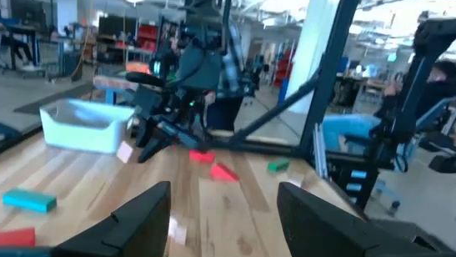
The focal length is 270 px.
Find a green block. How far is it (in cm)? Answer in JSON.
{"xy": [37, 201], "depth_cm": 40.2}
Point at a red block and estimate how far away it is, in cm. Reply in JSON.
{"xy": [20, 237], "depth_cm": 32.8}
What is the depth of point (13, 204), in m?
0.404
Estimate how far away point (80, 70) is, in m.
4.477
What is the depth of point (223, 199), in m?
0.517
